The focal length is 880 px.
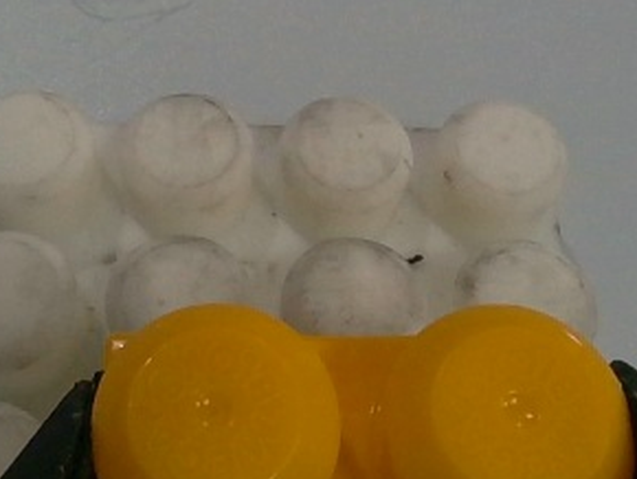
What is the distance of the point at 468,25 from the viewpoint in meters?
0.223

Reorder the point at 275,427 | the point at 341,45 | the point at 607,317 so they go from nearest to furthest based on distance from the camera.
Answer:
1. the point at 275,427
2. the point at 607,317
3. the point at 341,45

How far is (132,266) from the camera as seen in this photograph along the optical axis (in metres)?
0.160

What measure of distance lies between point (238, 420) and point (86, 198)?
9.3 cm

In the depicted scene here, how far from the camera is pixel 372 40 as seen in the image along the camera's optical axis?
218mm

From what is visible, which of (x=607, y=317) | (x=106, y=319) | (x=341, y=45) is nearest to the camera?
(x=106, y=319)

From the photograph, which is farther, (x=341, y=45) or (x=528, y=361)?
(x=341, y=45)

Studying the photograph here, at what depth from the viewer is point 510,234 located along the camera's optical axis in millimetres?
171

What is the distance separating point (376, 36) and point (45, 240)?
10.1cm

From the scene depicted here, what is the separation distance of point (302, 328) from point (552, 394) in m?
0.073

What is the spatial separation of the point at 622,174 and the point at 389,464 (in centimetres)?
13.5

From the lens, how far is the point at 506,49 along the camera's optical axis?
0.725 ft

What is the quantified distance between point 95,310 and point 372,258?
51mm

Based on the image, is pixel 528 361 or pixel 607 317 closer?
pixel 528 361

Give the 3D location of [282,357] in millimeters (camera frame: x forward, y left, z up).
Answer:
(89, 4, -12)

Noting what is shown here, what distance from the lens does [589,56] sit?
223mm

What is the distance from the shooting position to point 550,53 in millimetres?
222

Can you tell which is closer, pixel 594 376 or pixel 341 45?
pixel 594 376

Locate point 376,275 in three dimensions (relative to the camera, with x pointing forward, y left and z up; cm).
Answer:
(16.1, -1.0, -0.6)

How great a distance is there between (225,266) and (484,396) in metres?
0.078

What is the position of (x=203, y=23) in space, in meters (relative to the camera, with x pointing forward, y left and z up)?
(0.215, 0.029, 0.054)

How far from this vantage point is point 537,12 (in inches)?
8.96

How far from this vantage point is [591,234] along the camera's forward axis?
0.201 meters
